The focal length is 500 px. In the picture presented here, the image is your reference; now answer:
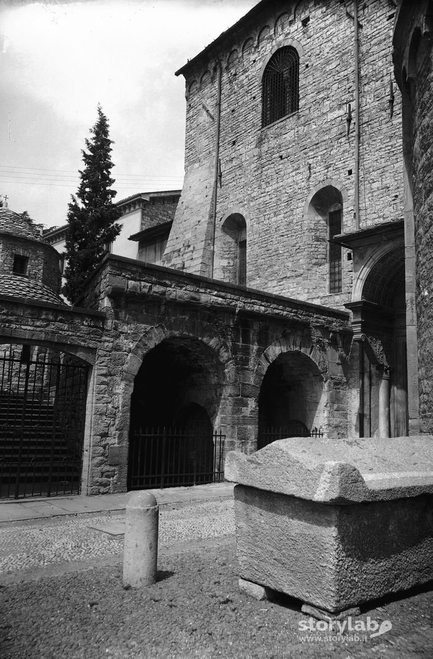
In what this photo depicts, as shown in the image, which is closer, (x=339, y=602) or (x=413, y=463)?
(x=339, y=602)

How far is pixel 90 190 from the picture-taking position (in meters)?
23.9

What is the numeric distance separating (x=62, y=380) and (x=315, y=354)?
776 centimetres

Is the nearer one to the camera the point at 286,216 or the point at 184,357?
the point at 184,357

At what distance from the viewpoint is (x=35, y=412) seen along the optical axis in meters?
14.3

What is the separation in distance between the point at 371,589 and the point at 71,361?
40.0 ft

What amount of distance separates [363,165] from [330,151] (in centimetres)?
154

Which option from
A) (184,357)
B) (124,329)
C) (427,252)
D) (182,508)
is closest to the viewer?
(427,252)

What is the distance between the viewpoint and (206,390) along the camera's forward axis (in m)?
11.9

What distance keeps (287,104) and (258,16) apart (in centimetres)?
400

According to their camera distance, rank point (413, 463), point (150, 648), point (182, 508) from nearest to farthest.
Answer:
point (150, 648) < point (413, 463) < point (182, 508)

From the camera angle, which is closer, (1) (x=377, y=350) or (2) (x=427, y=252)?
(2) (x=427, y=252)

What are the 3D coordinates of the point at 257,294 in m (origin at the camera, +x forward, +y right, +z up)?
(11.76, 0.96, 0.83)

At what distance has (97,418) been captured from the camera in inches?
358

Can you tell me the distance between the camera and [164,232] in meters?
24.6

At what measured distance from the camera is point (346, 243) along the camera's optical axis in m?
13.6

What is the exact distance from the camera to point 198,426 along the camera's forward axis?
13.5 meters

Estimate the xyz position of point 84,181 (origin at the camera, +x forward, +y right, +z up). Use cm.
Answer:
(2398, -635, 713)

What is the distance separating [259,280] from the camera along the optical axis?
17688mm

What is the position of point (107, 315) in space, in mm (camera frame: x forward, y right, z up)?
(9469, -2064, 262)

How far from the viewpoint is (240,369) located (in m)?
11.3

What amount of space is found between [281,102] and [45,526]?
55.2 ft

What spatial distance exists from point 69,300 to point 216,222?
24.5ft
